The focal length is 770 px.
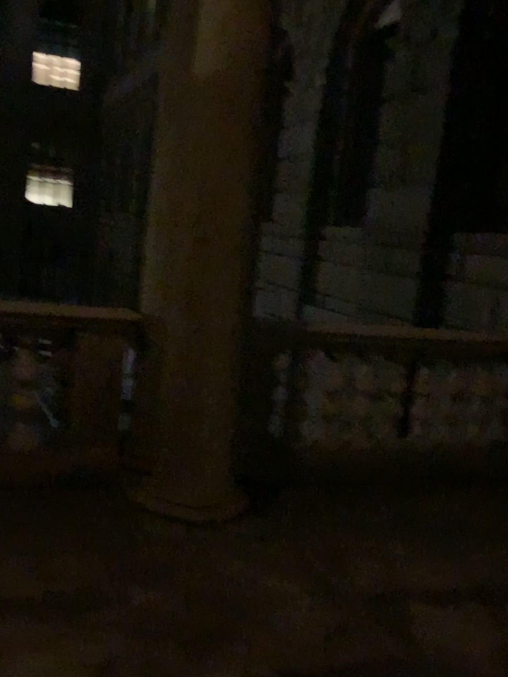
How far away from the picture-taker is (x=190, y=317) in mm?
3668

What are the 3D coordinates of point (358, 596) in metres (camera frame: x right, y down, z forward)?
(0.45, 1.12, 3.33)

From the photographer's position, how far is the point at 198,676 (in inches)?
103

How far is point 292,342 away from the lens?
458cm

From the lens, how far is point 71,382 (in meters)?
4.22

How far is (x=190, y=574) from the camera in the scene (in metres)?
3.37

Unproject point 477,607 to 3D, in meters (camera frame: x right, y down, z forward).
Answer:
(0.97, 1.17, 3.34)

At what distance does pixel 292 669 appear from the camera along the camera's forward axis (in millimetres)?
2709

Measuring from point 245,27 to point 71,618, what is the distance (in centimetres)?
261

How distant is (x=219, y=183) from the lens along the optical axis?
3.58 metres

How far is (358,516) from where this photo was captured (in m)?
4.27

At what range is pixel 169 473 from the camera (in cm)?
382

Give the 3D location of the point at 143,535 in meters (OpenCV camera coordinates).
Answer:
(-0.54, 0.96, 3.76)

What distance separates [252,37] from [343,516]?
2.52 m
